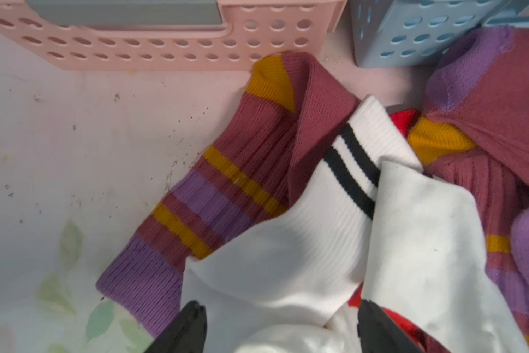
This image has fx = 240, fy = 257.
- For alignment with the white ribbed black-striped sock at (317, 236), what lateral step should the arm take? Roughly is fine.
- 2 cm right
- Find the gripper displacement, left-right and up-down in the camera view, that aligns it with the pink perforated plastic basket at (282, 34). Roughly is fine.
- 0 cm left, 9 cm up
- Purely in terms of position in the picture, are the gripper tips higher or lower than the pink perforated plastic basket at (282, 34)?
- lower
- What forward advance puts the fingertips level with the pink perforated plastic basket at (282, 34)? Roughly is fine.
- 9 cm
